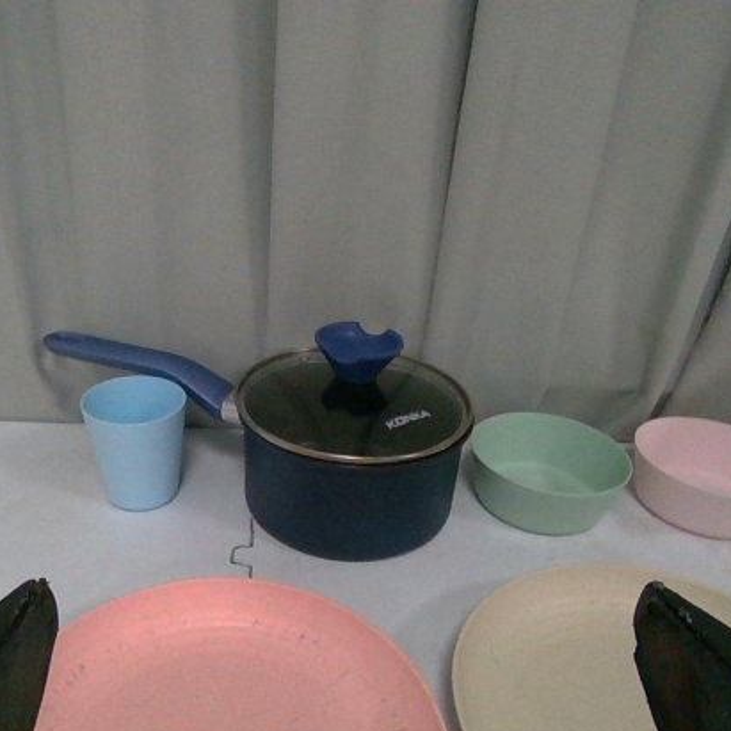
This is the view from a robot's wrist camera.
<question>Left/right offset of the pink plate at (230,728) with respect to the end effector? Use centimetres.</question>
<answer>For the pink plate at (230,728): 3 centimeters left.</answer>
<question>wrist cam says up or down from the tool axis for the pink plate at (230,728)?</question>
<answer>Direction: down.</answer>
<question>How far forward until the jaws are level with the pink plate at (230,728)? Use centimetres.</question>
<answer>Around 17 centimeters forward.</answer>
